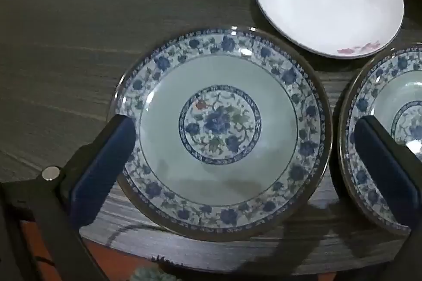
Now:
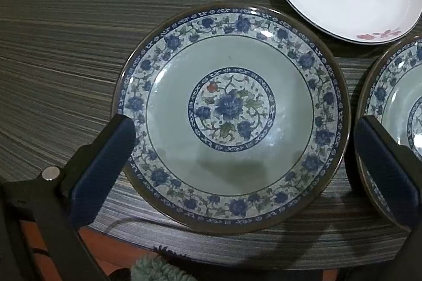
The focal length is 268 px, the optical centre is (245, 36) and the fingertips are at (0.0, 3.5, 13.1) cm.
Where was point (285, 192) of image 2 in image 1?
[273, 201]
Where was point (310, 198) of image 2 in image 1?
[296, 206]
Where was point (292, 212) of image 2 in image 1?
[280, 220]
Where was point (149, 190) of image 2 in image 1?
[144, 203]
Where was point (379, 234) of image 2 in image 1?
[372, 238]
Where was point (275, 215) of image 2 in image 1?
[263, 223]
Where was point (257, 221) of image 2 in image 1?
[247, 229]
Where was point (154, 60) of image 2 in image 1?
[145, 80]
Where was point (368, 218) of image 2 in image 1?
[358, 223]
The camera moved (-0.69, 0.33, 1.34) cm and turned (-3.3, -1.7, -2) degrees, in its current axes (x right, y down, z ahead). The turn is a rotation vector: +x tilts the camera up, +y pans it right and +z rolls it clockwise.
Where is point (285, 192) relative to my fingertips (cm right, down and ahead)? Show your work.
Same point in image 1: (273, 201)
Lens distortion: too large to triangulate
Depth ≈ 17.5 cm
Right of the camera ≈ 3.0 cm
Down from the camera ≈ 11.8 cm
Offset = (right, down, depth) - fingertips = (3.0, 11.8, 17.5) - (0.0, 3.5, 13.1) = (3.0, 8.3, 4.4) cm
Between the fingers? no
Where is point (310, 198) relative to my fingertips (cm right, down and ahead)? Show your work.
Same point in image 1: (296, 206)
Lens distortion: too large to triangulate
Depth ≈ 16.5 cm
Right of the camera ≈ 4.7 cm
Down from the camera ≈ 11.8 cm
Offset = (right, down, depth) - fingertips = (4.7, 11.8, 16.5) - (0.0, 3.5, 13.1) = (4.7, 8.3, 3.4) cm
Between the fingers? no
